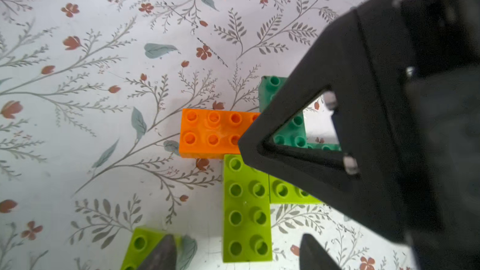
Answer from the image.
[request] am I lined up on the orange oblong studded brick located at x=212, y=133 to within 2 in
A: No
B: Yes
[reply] B
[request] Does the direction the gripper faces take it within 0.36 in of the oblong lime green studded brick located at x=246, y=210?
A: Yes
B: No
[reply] B
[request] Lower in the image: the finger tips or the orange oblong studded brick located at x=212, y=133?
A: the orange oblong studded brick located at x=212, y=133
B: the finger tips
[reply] B
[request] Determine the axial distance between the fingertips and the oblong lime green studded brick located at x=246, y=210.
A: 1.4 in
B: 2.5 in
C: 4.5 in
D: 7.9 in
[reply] A
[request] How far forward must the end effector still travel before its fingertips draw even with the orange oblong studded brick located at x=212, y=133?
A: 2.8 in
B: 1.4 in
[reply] A
